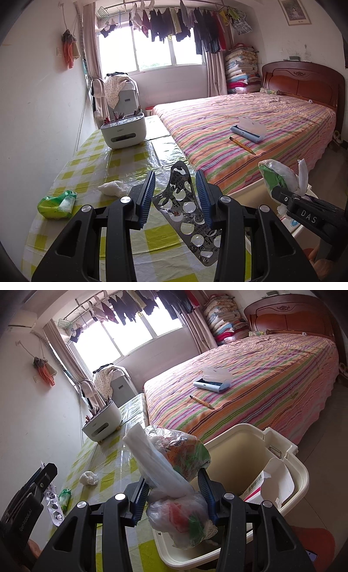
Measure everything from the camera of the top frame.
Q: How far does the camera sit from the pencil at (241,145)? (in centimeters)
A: Approx. 42.1 cm
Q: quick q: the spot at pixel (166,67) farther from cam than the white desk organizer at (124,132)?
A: Yes
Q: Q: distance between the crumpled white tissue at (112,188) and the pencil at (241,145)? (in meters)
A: Approx. 0.417 m
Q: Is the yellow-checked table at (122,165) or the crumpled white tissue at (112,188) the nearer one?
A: The crumpled white tissue
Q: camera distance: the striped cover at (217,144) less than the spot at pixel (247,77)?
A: Yes
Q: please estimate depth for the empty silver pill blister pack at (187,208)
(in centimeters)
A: Approx. 11.7 cm
